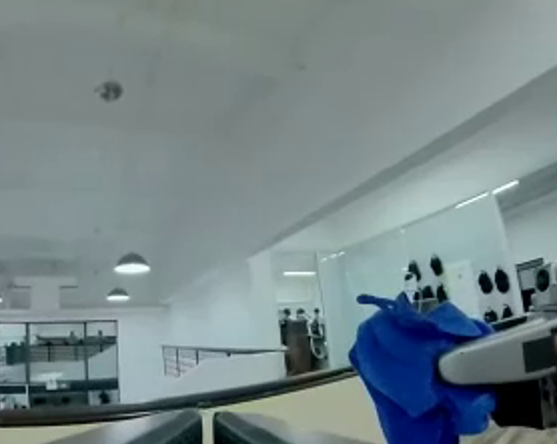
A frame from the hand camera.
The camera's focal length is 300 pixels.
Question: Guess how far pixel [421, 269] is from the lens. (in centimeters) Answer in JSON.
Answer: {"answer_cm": 411}

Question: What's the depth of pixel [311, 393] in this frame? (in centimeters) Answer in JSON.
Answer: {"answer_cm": 112}

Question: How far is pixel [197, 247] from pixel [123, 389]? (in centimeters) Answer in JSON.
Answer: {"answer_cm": 328}

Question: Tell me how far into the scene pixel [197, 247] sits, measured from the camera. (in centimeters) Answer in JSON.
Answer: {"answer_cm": 464}

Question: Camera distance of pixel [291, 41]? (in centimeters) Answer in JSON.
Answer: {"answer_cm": 269}

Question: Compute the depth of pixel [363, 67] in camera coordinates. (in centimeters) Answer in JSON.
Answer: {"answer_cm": 237}

